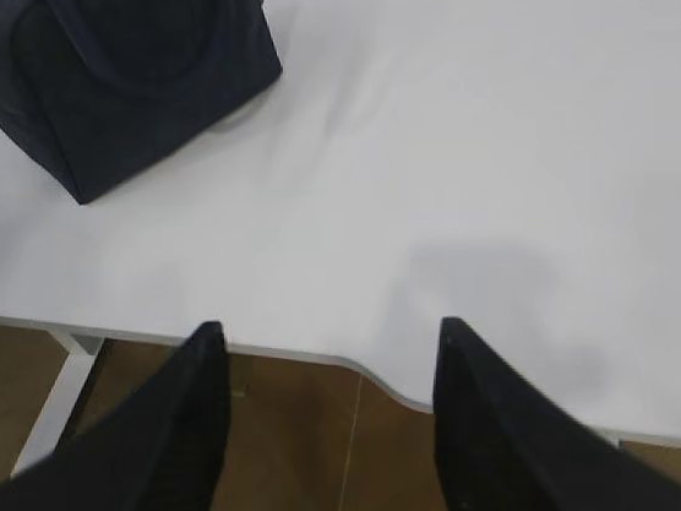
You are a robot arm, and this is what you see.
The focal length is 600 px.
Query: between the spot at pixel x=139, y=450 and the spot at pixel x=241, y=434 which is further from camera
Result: The spot at pixel x=241, y=434.
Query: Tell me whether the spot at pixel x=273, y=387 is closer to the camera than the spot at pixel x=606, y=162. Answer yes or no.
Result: No.
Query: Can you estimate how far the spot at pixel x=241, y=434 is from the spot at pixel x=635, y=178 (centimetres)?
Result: About 89.6 centimeters.
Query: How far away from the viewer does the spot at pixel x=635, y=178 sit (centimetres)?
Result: About 46.5 centimeters.
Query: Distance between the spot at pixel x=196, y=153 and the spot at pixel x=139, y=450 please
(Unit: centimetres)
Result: About 47.8 centimeters.
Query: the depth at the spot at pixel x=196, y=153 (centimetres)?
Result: About 52.8 centimeters.
